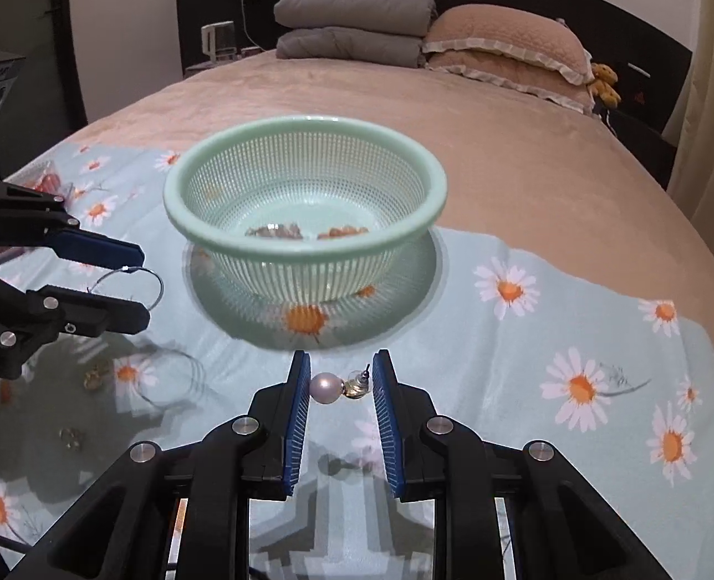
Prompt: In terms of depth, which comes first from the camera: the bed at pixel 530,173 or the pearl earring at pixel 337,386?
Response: The pearl earring

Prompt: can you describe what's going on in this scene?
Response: two black robot grippers with blue pads are working over a light blue cloth with a daisy print, laid on a bed. the near one is holding a small piece of jewelry with a pearly bead, and the one on the left has a thin ring-shaped hoop. a green plastic basket with a few small items in it sits in the middle, with pillows and folded grey bedding at the back.

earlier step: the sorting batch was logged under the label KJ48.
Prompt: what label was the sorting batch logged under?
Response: the sorting batch was logged under KJ48.

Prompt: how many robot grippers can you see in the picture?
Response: there are two robot grippers in view.

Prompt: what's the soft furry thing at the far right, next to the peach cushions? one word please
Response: toy

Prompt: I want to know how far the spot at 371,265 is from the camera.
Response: ~21.2 centimetres

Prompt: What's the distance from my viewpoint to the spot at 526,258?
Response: ~27.8 centimetres

